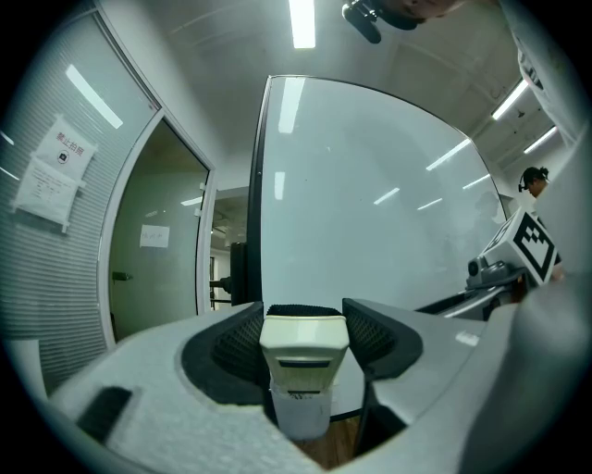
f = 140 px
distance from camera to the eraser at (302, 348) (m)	0.060
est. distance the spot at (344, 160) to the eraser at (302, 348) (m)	0.274
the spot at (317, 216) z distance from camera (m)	0.205
